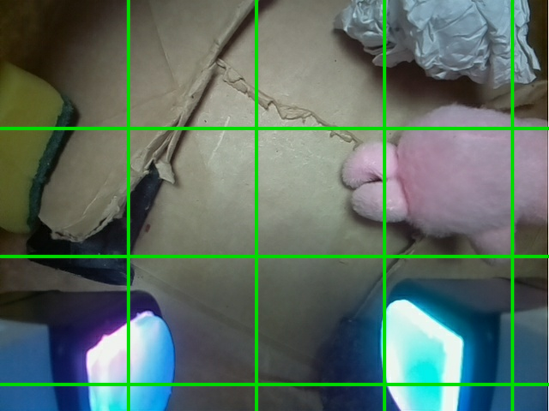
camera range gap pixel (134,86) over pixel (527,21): 1.7 inches.
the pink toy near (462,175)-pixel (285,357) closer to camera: The pink toy near (462,175).
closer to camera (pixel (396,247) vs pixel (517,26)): Pixel (517,26).
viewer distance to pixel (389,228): 4.6 inches.
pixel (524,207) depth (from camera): 3.0 inches.
